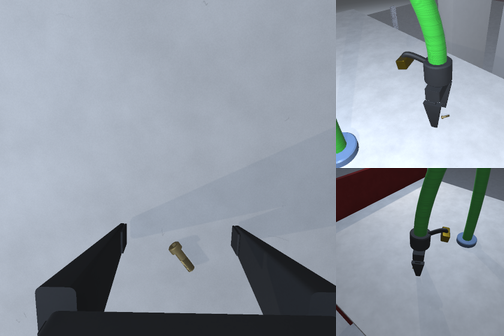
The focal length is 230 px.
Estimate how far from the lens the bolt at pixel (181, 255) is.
about 16.3cm

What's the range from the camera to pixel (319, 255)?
about 17.1cm

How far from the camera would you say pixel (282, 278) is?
about 9.6cm

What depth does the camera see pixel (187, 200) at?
about 16.4cm

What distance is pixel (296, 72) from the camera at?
about 14.8cm

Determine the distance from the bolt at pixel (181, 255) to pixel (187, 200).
about 4.0cm

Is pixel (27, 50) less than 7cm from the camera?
no

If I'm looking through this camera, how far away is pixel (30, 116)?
about 15.4cm

